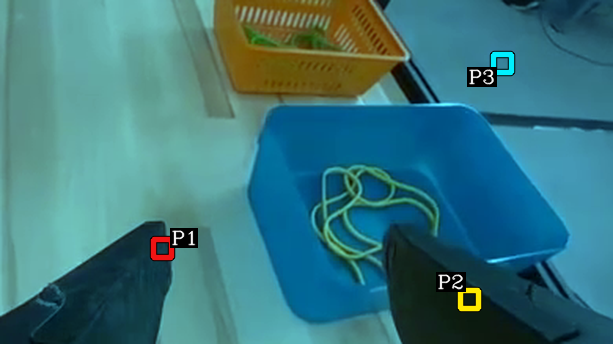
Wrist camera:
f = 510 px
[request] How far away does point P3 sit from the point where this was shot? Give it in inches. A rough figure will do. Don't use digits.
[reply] one hundred two inches
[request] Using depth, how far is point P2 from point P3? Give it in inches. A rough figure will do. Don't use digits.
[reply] one hundred seven inches
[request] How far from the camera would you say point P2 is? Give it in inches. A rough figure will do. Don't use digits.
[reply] three inches
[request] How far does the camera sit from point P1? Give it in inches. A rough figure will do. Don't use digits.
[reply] four inches
